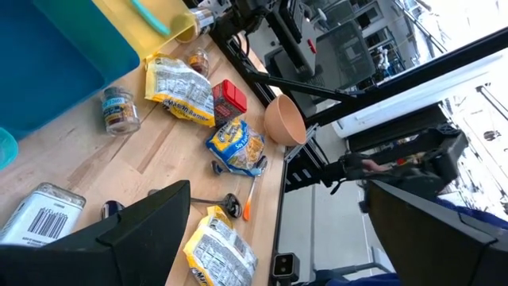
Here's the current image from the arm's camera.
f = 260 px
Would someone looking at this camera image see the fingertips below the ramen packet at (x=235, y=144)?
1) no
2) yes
2)

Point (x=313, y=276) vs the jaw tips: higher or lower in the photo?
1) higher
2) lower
2)

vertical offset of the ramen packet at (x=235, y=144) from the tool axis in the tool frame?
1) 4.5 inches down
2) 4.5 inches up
1)

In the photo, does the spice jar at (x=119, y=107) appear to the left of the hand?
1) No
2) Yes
2)

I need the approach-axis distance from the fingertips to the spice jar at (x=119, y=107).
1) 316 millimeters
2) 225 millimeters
2)

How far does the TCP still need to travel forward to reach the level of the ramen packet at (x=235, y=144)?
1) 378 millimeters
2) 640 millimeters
1)

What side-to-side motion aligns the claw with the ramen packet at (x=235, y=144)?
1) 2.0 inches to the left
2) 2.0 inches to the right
1)

